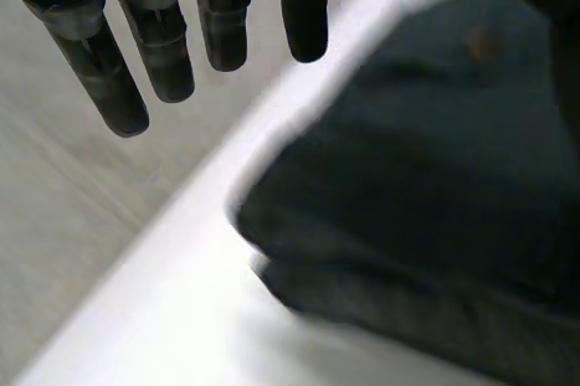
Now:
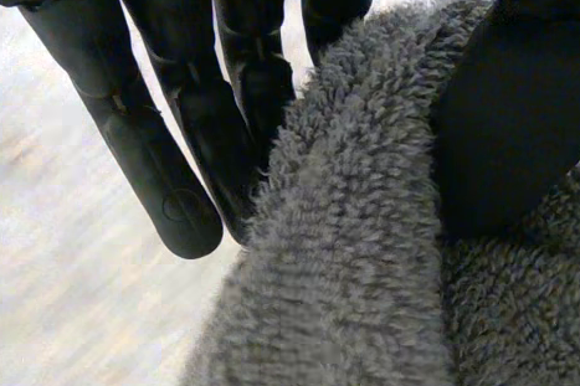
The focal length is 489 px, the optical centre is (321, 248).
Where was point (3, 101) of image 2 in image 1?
out of view
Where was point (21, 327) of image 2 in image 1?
out of view
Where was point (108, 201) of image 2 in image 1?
out of view
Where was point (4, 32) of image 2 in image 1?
out of view
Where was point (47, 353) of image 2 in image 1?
out of view
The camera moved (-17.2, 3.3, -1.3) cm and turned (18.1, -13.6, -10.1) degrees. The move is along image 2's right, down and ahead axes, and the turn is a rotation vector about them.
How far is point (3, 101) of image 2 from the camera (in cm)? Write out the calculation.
Match in image 1: out of view, so can't triangulate
Depth ≈ 48.5 cm
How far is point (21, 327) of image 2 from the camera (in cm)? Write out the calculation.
Match in image 1: out of view, so can't triangulate
Depth ≈ 47.3 cm
